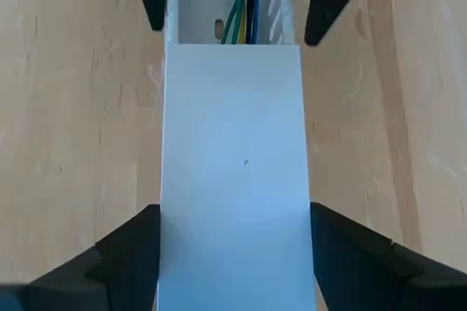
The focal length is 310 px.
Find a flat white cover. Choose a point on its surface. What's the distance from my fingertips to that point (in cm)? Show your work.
Where the fingertips would meet: pixel (234, 225), depth ~ 10.9 cm
Flat white cover: pixel (233, 163), depth ~ 10.3 cm
Forward = object depth - fingertip depth = 10.3 - 10.9 = -0.6 cm
Right of the fingertips ~ -0.1 cm
Down from the fingertips ~ -2.2 cm
Distance = sqrt(forward**2 + right**2 + down**2) = sqrt((-0.6)**2 + (-0.1)**2 + (-2.2)**2) = 2.3 cm
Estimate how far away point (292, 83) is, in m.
0.110
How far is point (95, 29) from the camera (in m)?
0.170
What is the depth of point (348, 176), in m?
0.158
